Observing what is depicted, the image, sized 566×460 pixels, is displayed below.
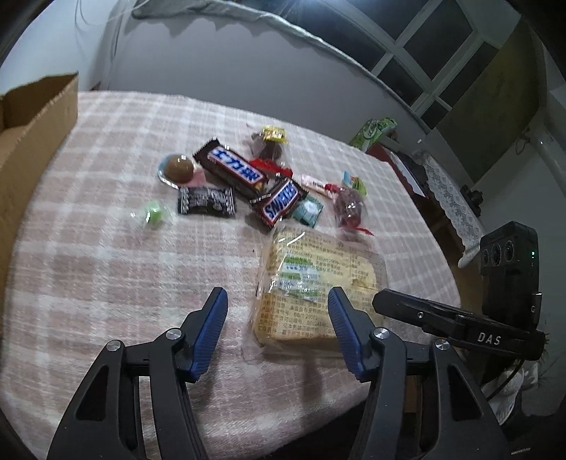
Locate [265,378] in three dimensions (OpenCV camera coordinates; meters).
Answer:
(-0.009, 0.093, 0.119)

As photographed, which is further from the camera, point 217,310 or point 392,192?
point 392,192

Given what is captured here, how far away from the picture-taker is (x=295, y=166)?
0.28 m

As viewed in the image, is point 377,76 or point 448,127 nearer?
point 448,127

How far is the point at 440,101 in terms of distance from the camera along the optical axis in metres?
1.36

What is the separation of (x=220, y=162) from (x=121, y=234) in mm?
105

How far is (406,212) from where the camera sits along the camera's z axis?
39.1cm

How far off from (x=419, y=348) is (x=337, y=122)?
3.160ft

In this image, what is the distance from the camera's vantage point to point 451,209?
93.5cm

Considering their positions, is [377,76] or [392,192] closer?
[392,192]

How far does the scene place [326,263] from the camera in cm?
15.8

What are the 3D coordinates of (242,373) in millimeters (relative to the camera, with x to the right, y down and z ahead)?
(-22, 87, 116)

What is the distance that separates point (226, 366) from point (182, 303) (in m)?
0.05

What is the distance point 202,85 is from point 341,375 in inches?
31.41

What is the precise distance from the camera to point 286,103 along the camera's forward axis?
0.71 meters

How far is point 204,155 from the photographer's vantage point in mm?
180

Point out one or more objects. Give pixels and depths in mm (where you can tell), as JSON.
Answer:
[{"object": "black wrapper", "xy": [206, 200], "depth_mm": 172}, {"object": "green candy", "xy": [153, 214], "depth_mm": 141}, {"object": "pink checked cloth", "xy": [106, 269], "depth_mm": 108}, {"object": "brown ball sweet", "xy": [179, 167], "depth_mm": 169}, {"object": "open cardboard box", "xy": [32, 117]}]

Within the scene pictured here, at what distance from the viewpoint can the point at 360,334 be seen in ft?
0.23
